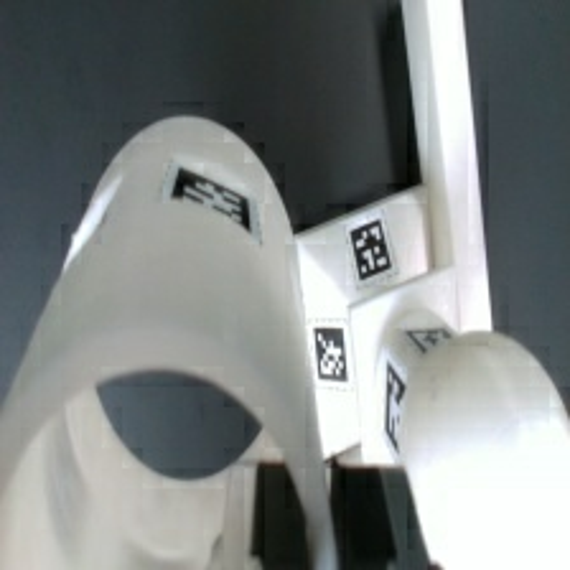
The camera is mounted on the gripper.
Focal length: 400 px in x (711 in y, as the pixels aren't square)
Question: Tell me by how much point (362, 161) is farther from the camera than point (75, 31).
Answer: The difference in camera distance, point (362, 161) minus point (75, 31), is 3.4 centimeters.

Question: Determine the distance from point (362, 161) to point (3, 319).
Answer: Point (362, 161) and point (3, 319) are 22.0 centimeters apart.

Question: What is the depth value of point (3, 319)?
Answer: The distance between the lens and point (3, 319) is 23.3 centimeters.

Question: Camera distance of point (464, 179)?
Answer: The distance between the camera and point (464, 179) comes out to 23.4 centimeters.

